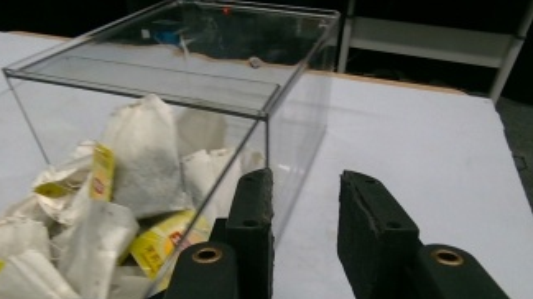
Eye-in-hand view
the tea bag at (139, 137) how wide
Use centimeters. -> Roughly 2.8 cm
